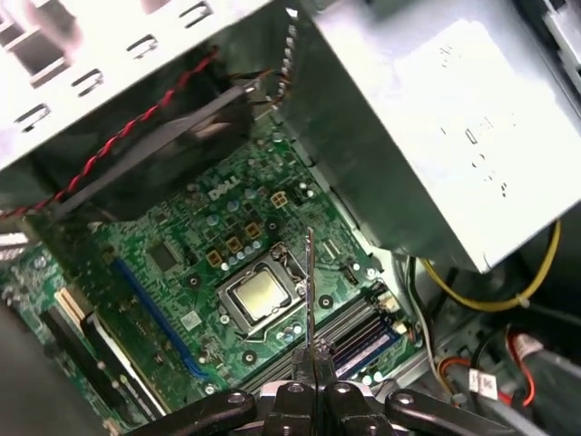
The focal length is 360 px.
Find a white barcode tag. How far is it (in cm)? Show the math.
Location: (481, 381)
Endpoints: (469, 379), (497, 388)
Apparent span = √((497 - 469)² + (388 - 379)²) = 29 px
Actual span ≈ 2.0 cm
Depth = focal length · actual span / apparent span = 360 · 2.0 / 29 = 24.8 cm
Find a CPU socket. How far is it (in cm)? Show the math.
Location: (265, 292)
Endpoints: (231, 318), (300, 267)
Apparent span = √((300 - 231)² + (318 - 267)²) = 86 px
Actual span ≈ 6.6 cm
Depth = focal length · actual span / apparent span = 360 · 6.6 / 86 = 27.6 cm
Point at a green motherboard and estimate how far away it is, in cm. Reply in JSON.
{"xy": [212, 256], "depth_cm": 27.8}
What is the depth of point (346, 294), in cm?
29.3
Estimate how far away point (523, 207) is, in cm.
15.4
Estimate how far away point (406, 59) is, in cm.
14.9
